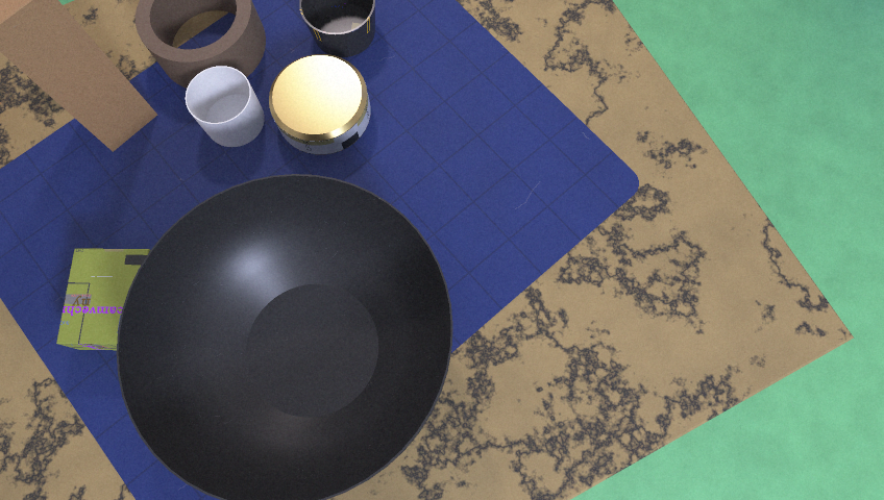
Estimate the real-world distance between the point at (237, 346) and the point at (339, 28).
About 30.9 centimetres

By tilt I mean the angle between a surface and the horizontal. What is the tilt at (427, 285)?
About 63°

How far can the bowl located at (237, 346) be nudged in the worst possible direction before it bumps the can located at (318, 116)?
About 6.9 centimetres

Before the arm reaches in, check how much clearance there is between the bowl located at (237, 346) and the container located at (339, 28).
About 16.1 centimetres

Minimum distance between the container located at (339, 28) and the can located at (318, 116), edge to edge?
About 1.5 centimetres

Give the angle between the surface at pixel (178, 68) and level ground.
About 90°

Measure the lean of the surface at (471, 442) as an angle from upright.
About 90°

